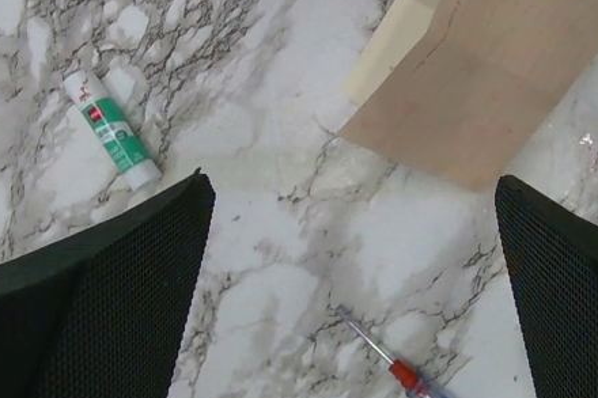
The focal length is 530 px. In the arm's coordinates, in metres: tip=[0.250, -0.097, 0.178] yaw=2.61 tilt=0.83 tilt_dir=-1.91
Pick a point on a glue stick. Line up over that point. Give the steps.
Glue stick: pixel (83, 87)
Going straight down, the gripper lands at: (412, 144)
Offset right in the picture ≈ -0.215 m
Offset up in the picture ≈ 0.029 m
Picture right, in the arm's axes = (cos(yaw), sin(yaw)) = (cos(2.61), sin(2.61)) = (-0.862, 0.507)
Picture up, in the arm's axes = (-sin(yaw), cos(yaw)) = (-0.507, -0.862)
Move = offset right · picture right + offset up · picture up = -0.215 · (-0.862, 0.507) + 0.029 · (-0.507, -0.862) = (0.171, -0.134) m
Target = tip + move = (0.250, -0.097) + (0.171, -0.134) = (0.421, -0.231) m
Distance to move = √(0.171² + (-0.134)²) = 0.217 m
Lined up before moving (within 0.02 m)? 0.217 ≥ 0.02, so no
